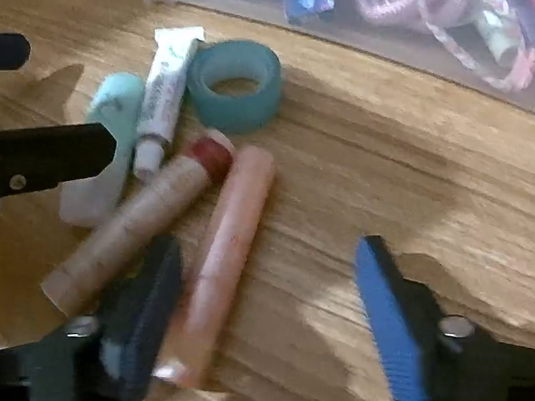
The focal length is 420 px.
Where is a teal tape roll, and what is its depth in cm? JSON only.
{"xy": [234, 59], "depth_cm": 17.7}
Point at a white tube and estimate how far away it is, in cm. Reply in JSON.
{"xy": [177, 44], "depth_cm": 18.7}
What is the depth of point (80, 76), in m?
0.194
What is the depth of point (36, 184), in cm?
10.6
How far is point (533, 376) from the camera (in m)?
0.061
